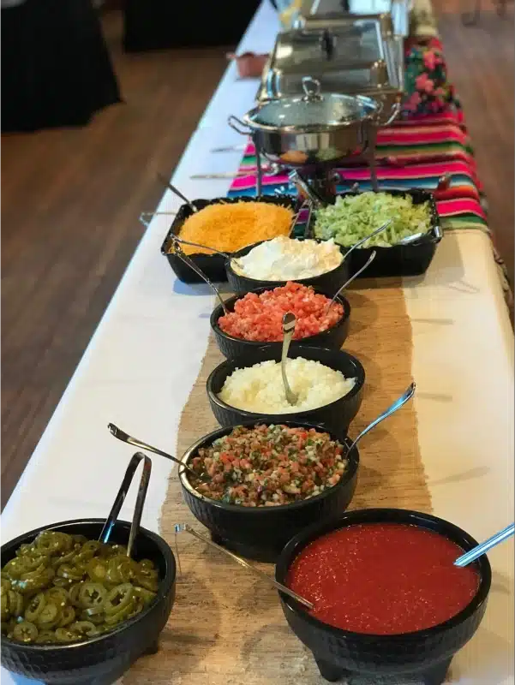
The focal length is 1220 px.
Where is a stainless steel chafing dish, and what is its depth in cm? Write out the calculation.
Location: (337, 59)
Opposite edges: (266, 66), (400, 54)
Size in pixels = sqrt((400 - 266)**2 + (66 - 54)**2) = 135 px
True size ~ 31.6 cm
Distance = focal length * true size / size in pixels = 1220 * 31.6 / 135 = 285.6 cm
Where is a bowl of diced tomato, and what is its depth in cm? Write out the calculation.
Location: (268, 482)
Opposite edges: (184, 499), (357, 465)
Size in pixels = sqrt((357 - 184)**2 + (499 - 465)**2) = 176 px
True size ~ 20.7 cm
Distance = focal length * true size / size in pixels = 1220 * 20.7 / 176 = 143.5 cm
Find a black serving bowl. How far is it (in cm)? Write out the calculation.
Location: (266, 521)
Opposite edges: (196, 517), (352, 493)
Size in pixels = sqrt((352 - 196)**2 + (517 - 493)**2) = 158 px
True size ~ 18.2 cm
Distance = focal length * true size / size in pixels = 1220 * 18.2 / 158 = 140.5 cm
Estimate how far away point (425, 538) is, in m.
1.36
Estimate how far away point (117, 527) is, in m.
1.41
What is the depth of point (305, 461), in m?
1.44
